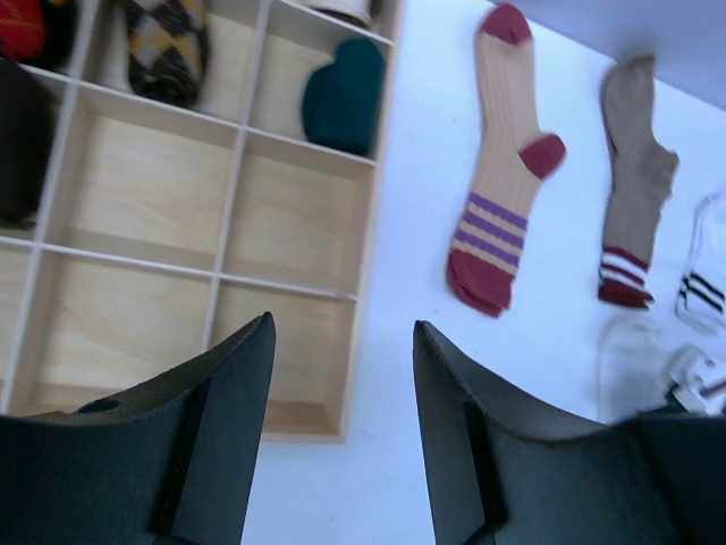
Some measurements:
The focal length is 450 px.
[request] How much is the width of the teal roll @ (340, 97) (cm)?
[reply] To fit around the teal roll @ (340, 97), the fingers should spread 6.5 centimetres.
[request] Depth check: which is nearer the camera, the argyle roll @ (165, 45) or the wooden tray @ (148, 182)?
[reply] Of the two, the argyle roll @ (165, 45) and the wooden tray @ (148, 182), the one nearest the camera is the argyle roll.
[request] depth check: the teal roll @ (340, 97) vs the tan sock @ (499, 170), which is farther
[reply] Between the teal roll @ (340, 97) and the tan sock @ (499, 170), the greater distance from the camera belongs to the tan sock.
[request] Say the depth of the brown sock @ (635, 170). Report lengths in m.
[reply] Along the camera's viewing axis, the brown sock @ (635, 170) is 0.533 metres out.
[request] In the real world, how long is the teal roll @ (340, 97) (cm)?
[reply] In the real world, the longest dimension of the teal roll @ (340, 97) is about 9.2 centimetres.
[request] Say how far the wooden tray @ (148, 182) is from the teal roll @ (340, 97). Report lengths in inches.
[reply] In the real scene, the wooden tray @ (148, 182) and the teal roll @ (340, 97) are separated by 6.5 inches, point to point.
